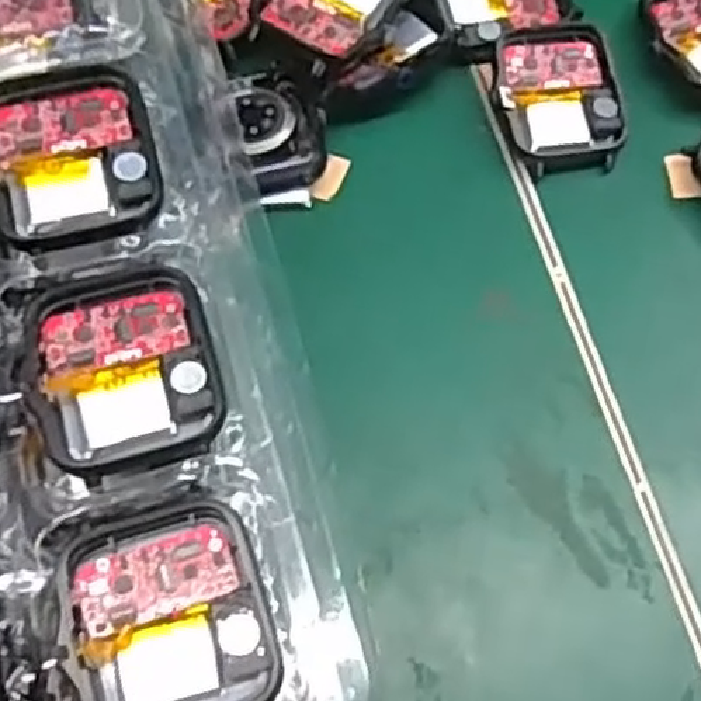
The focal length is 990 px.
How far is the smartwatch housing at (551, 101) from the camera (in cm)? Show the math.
Edges: (535, 29), (536, 181)
Physical size ≈ 4.6 cm
Apparent size = √((536 − 535)² + (181 − 29)²) = 152 px
Distance from the camera = focal length × physical size / apparent size = 990 × 4.6 / 152 = 30.0 cm
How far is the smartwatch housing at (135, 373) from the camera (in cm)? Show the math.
Edges: (97, 278), (143, 469)
Physical size ≈ 4.2 cm
Apparent size = √((143 − 97)² + (469 − 278)²) = 196 px
Distance from the camera = focal length × physical size / apparent size = 990 × 4.2 / 196 = 21.2 cm
